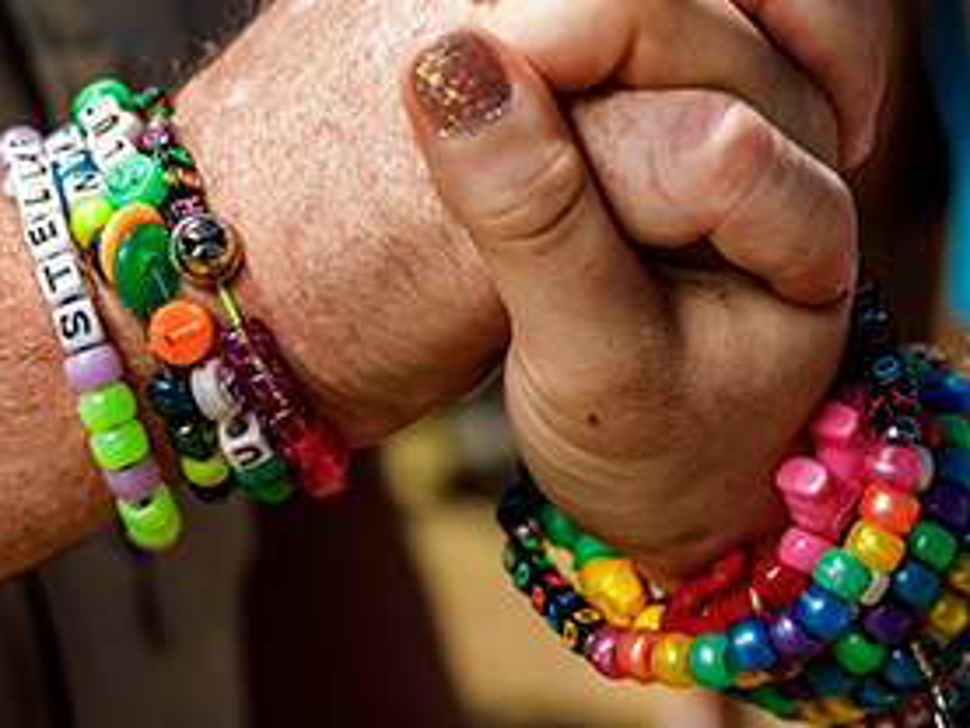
Quick check: width of the stack of bracelets located at x=152, y=274?
Answer: 31mm.
Give me the longest visible dimension of the stack of bracelets located at x=152, y=274.
Answer: 68mm.
How long would a straight line from the elastic bracelet cord located at x=85, y=344 to the stack of bracelets located at x=152, y=274 be?
Answer: 15mm.
how long the elastic bracelet cord located at x=85, y=344 is?
Answer: 70mm.
